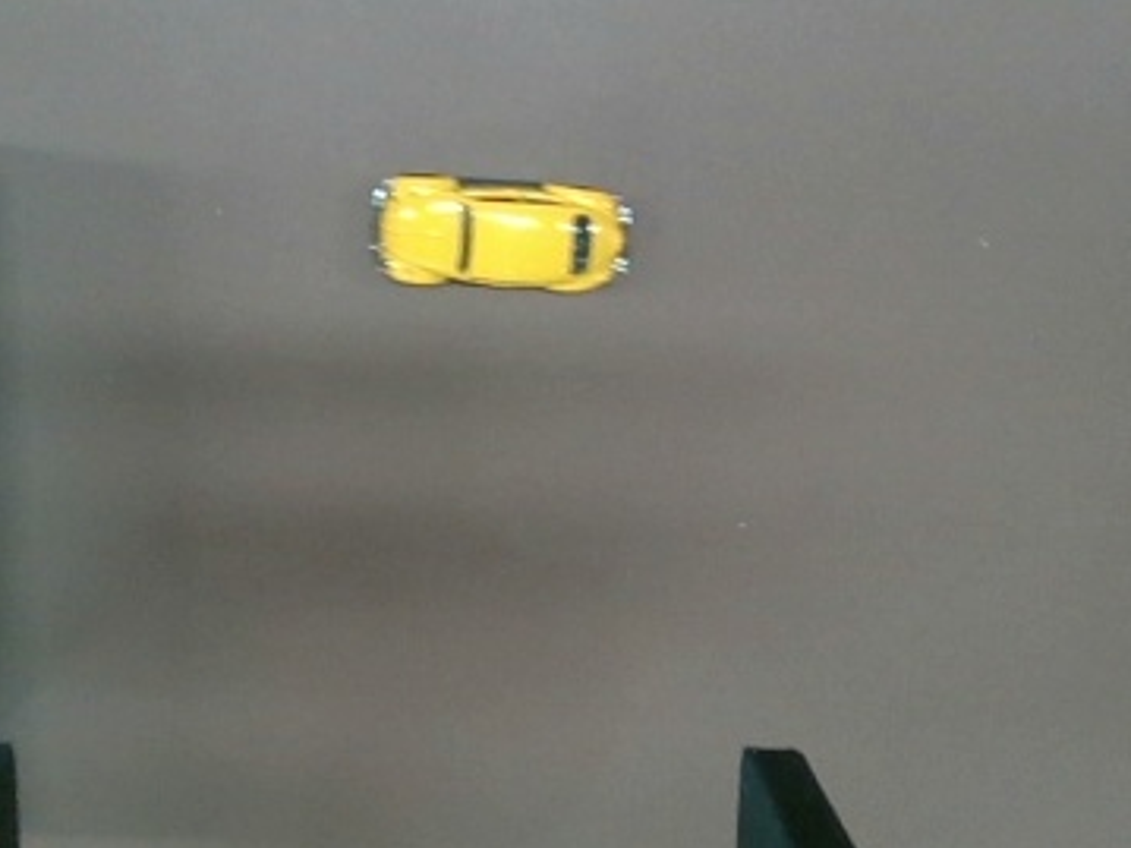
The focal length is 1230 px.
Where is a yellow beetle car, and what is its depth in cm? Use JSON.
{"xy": [502, 234], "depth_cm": 52.1}
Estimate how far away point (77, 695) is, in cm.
59.5
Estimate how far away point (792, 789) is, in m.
0.136
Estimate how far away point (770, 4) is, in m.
0.533
